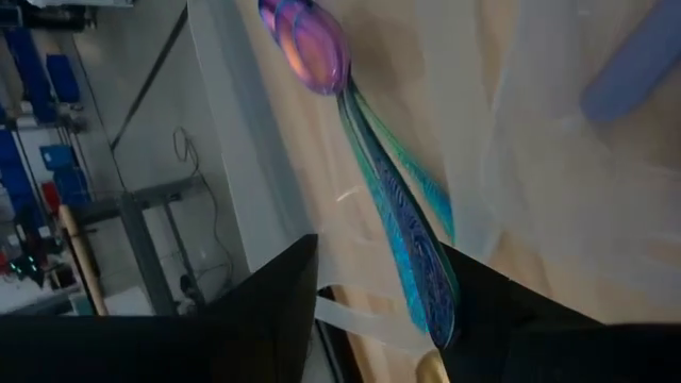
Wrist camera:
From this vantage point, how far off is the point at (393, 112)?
212 millimeters
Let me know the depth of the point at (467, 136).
184 millimeters
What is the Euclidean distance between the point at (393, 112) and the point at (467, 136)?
50 millimeters
